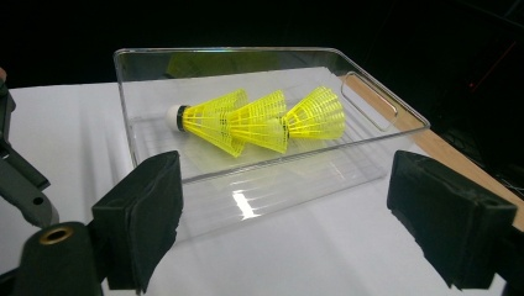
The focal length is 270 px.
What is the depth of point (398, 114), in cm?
28.8
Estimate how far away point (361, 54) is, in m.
1.317
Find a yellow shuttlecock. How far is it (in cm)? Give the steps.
Location: (255, 126)
Endpoints: (227, 123), (281, 121)
Apparent size = √((281 - 227)² + (123 - 121)²) = 54 px
True size ≈ 5.1 cm
Distance from the camera = focal length · true size / apparent size = 270 · 5.1 / 54 = 25.5 cm
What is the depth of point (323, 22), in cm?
109.8
